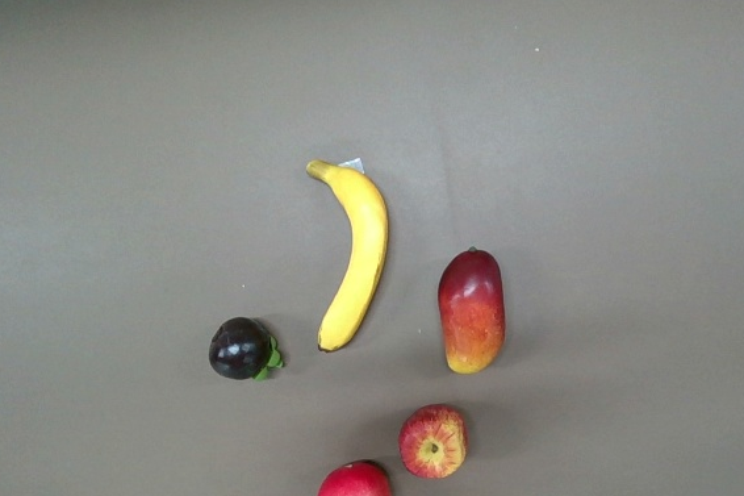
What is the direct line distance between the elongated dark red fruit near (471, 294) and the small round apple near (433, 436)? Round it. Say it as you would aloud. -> Fourteen centimetres.
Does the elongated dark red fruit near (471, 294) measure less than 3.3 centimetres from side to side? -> No.
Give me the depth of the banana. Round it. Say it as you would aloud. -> Forty-nine centimetres.
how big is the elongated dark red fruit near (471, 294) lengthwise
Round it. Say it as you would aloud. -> Twelve centimetres.
